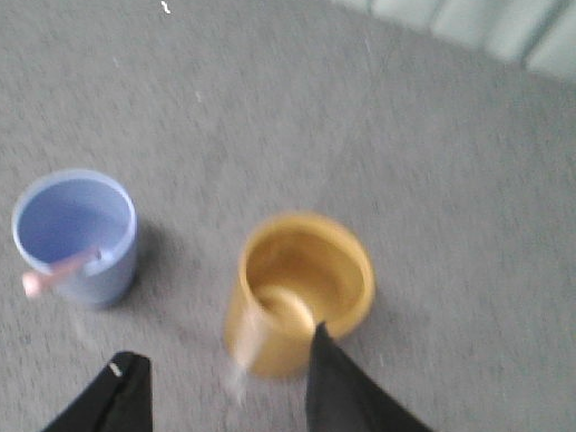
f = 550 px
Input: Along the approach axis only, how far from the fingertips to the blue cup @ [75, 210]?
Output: 0.289 m
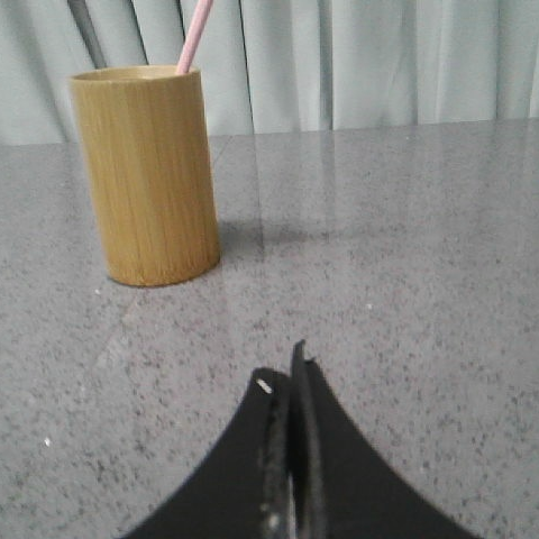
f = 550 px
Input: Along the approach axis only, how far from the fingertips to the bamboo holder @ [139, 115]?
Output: 0.229 m
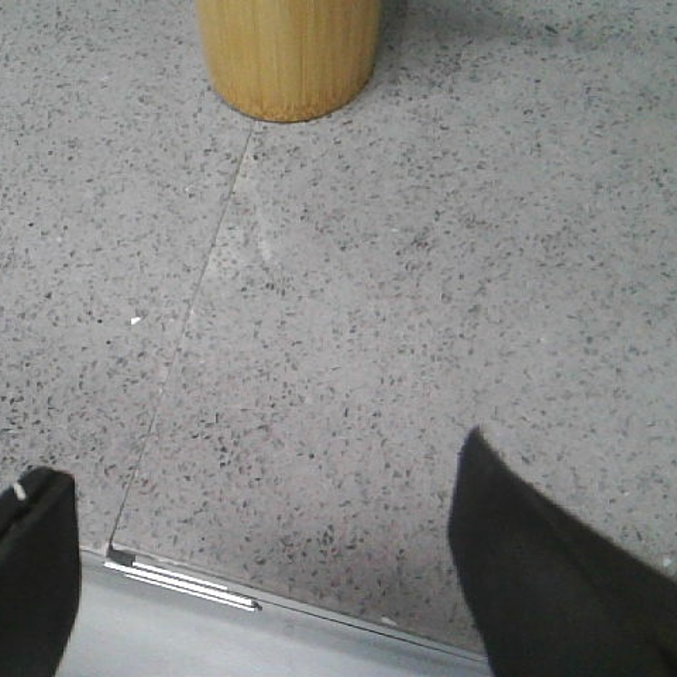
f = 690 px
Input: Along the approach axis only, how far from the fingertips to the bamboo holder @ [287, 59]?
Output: 0.205 m
